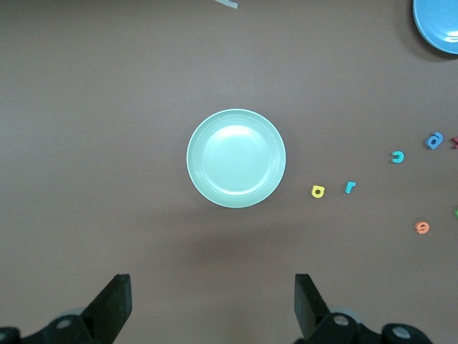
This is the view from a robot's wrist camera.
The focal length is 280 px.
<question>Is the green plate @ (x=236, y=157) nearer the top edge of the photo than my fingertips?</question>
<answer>Yes.</answer>
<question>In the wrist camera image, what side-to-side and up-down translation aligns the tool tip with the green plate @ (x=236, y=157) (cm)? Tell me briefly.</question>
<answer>2cm to the right and 6cm up, then it's aligned.</answer>
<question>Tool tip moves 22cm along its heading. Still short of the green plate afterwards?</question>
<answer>Yes.</answer>
